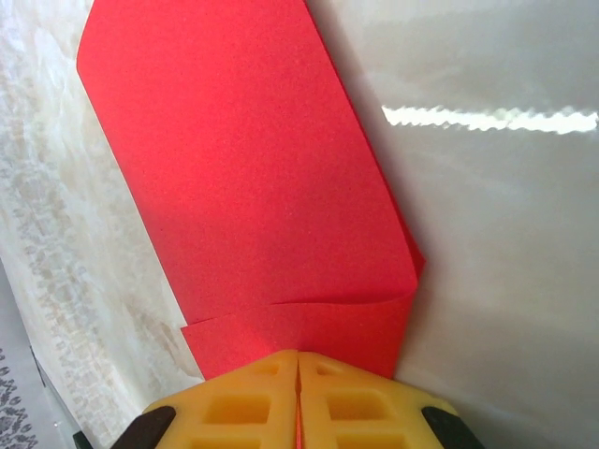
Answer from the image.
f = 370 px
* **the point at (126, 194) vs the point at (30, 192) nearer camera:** The point at (126, 194).
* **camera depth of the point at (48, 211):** 23.2 centimetres.
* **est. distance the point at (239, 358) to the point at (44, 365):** 51.6 centimetres.
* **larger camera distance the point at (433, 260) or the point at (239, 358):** The point at (239, 358).
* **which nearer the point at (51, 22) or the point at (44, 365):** The point at (51, 22).
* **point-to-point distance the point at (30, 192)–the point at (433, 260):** 28.4 centimetres.
